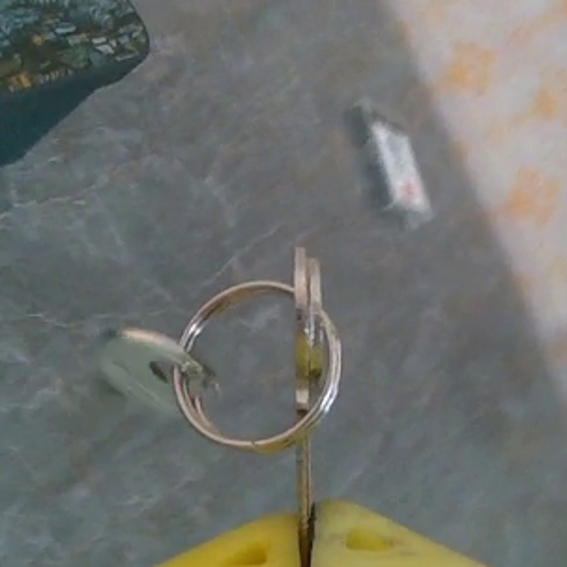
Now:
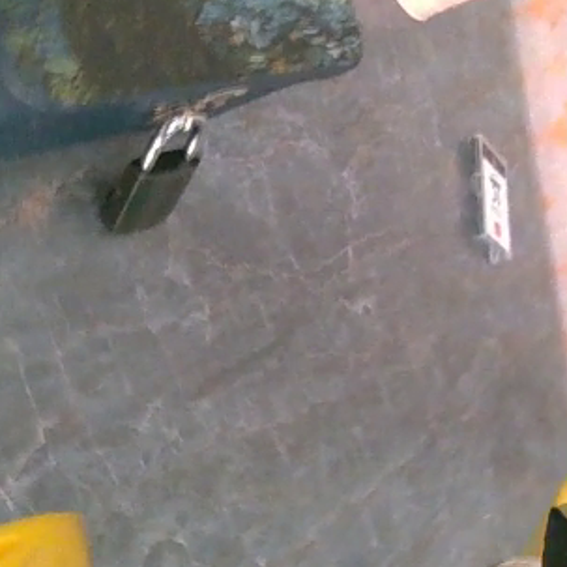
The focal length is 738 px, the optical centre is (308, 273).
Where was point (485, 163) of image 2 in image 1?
[377, 127]
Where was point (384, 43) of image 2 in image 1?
[227, 31]
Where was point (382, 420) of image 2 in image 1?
[320, 436]
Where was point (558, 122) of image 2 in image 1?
[452, 65]
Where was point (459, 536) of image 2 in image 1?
[446, 532]
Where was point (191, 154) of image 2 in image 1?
out of view
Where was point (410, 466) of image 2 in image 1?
[368, 476]
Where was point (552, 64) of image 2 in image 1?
[429, 9]
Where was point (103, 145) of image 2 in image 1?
out of view
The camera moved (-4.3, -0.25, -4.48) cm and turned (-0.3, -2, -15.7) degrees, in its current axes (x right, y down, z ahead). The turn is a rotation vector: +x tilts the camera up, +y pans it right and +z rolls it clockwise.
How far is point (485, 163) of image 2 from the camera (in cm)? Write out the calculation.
In image 1: (377, 127)
Lens distortion: small
Without the rotation = (377, 127) rotated by (0.3, 2, 15.7) degrees = (441, 150)
Shift in x = 441 - 485 = -44 px
Pixels from centre = 441 - 308 = 133 px
Depth = (focal length · move right - pixels from centre · move ahead) / shift = (738 · (-4.3) - 133 · (-4.48)) / (-44) = (-3173.4 - (-595.84)) / (-44) = -2577.56 / (-44) = 58.6 cm
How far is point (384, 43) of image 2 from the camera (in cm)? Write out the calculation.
In image 1: (227, 31)
Lens distortion: small
Without the rotation = (227, 31) rotated by (0.3, 2, 15.7) degrees = (321, 18)
Shift in x = 321 - 384 = -63 px
Pixels from centre = 321 - 308 = 13 px
Depth = (focal length · move right - pixels from centre · move ahead) / shift = (738 · (-4.3) - 13 · (-4.48)) / (-63) = (-3173.4 - (-58.24)) / (-63) = -3115.16 / (-63) = 49.4 cm
